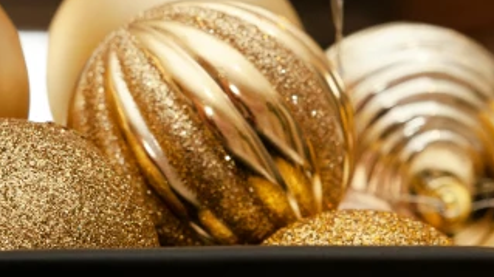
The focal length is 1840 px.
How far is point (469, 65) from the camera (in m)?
0.49
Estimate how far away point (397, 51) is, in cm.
49.1
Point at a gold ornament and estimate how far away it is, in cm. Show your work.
Position in the image: (219, 121)
Edge pixels: (92, 56), (346, 183)
Size in the image = √((346 − 92)² + (183 − 56)²) = 284 px
Physical size ≈ 6.3 cm
Depth = focal length × physical size ÷ size in the image = 1840 × 6.3 ÷ 284 = 40.8 cm
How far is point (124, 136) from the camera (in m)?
0.41
